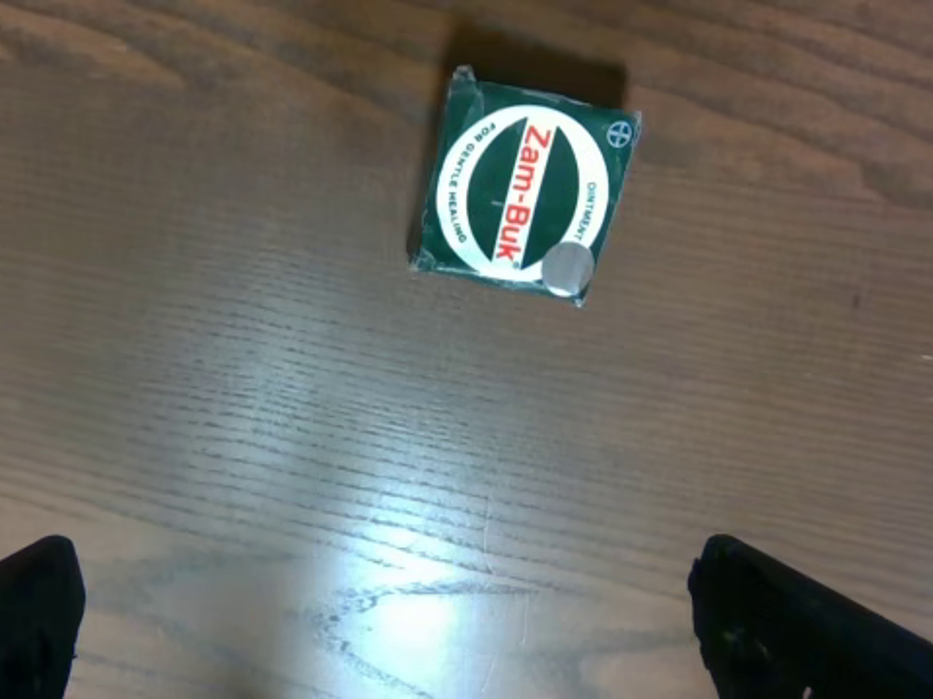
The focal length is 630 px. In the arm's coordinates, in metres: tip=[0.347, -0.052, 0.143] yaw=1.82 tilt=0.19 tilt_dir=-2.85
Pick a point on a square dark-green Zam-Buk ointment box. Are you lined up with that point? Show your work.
Square dark-green Zam-Buk ointment box: pixel (533, 154)
Spot straight below the gripper: (384, 335)
Gap right in the picture ≈ 0.047 m
Gap up in the picture ≈ 0.066 m
Picture right, in the arm's axes = (cos(yaw), sin(yaw)) = (cos(1.82), sin(1.82)) = (-0.247, 0.969)
Picture up, in the arm's axes = (-sin(yaw), cos(yaw)) = (-0.969, -0.247)
Move = gap right × picture right + gap up × picture up = 0.047 × (-0.247, 0.969) + 0.066 × (-0.969, -0.247) = (-0.076, 0.029) m
Target = tip + move = (0.347, -0.052) + (-0.076, 0.029) = (0.271, -0.023) m
Length of the move = √((-0.076)² + 0.029²) = 0.081 m
Lined up (within 0.02 m)? 0.081 ≥ 0.02, so no
